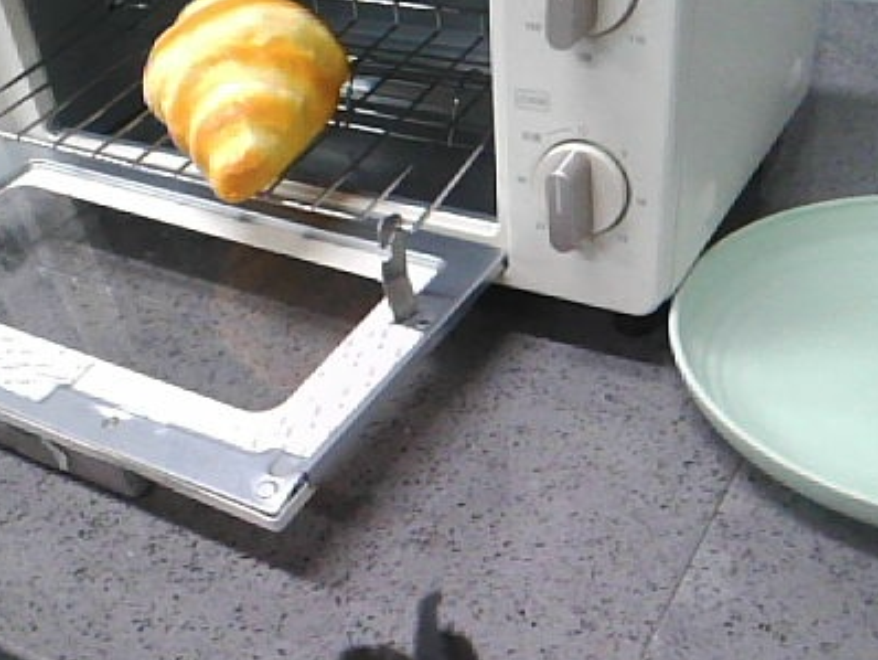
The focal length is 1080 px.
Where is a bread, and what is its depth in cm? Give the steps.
Location: (245, 73)
Edges: (179, 145), (312, 13)
Size in pixels = sqrt((312 - 179)^2 + (145 - 13)^2) = 187 px
Real size ≈ 7.5 cm
Distance from the camera = focal length * real size / size in pixels = 1080 * 7.5 / 187 = 43.3 cm
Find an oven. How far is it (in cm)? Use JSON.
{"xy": [568, 91], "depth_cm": 37.2}
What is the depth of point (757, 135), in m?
0.46
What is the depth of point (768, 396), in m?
0.41
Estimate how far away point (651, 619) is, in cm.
34.3
